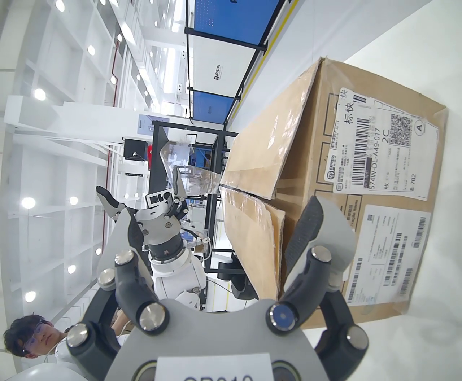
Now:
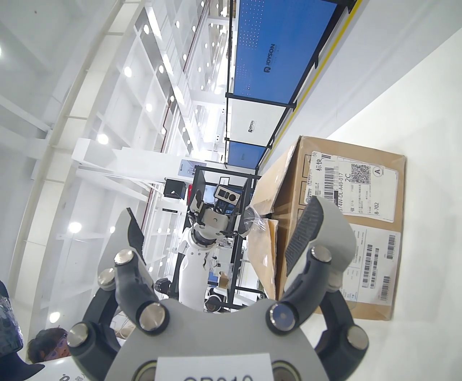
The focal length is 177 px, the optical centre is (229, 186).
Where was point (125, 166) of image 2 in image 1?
[71, 126]
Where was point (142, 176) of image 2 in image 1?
[95, 138]
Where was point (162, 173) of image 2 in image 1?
[119, 132]
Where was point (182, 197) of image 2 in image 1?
[146, 159]
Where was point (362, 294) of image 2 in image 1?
[381, 295]
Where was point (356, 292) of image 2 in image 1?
[376, 293]
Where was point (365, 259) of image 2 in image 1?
[391, 253]
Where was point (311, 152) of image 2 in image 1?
[338, 89]
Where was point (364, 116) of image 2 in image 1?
[379, 47]
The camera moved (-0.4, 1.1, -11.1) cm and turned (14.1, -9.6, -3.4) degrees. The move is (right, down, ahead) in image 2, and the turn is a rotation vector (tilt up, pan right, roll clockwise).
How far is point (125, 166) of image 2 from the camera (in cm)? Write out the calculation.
Match in image 1: (71, 126)
Lens distortion: too large to triangulate
Depth by eye: about 368.4 cm
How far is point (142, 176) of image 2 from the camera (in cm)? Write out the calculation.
Match in image 1: (95, 138)
Lens distortion: too large to triangulate
Depth by eye: about 359.6 cm
